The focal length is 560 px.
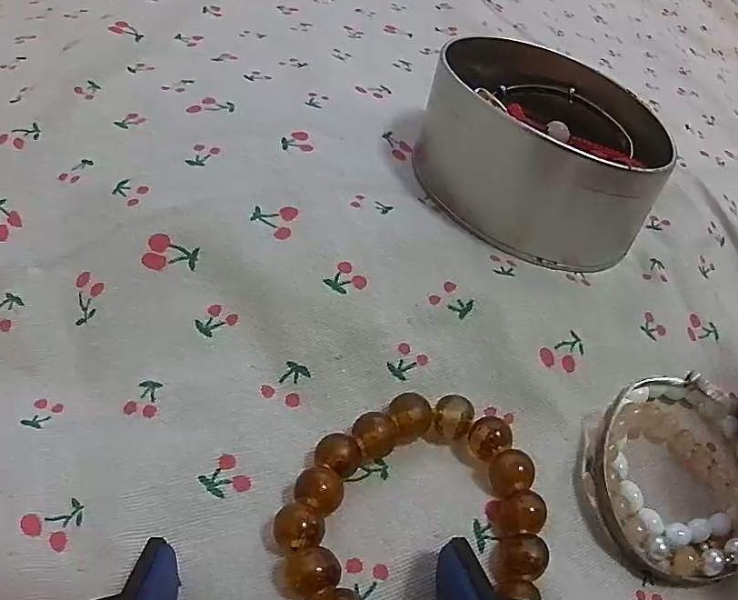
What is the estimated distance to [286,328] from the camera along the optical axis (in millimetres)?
158

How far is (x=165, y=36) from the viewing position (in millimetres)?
259

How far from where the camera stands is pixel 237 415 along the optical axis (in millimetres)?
142

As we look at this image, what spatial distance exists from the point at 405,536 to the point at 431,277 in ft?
0.27

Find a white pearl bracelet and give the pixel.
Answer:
(683,536)

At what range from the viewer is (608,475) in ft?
0.48

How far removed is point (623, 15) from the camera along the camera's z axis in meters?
0.43

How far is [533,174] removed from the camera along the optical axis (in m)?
0.18

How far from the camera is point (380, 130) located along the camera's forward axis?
23.0cm

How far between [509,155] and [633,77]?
228 millimetres

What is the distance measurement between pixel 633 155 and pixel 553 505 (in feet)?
0.51

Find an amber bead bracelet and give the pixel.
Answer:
[411, 536]

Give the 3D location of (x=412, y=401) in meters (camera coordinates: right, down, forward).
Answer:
(0.012, 0.026, 0.146)

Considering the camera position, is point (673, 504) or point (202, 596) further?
point (673, 504)

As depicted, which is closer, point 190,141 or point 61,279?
point 61,279

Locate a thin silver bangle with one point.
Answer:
[602, 495]

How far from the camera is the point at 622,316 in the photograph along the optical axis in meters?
0.19

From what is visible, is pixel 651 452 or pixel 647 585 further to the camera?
pixel 651 452

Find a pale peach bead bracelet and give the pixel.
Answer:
(693, 445)

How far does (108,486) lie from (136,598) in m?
0.04

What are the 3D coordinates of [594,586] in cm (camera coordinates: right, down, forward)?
(6.0, 6.9, 12.0)
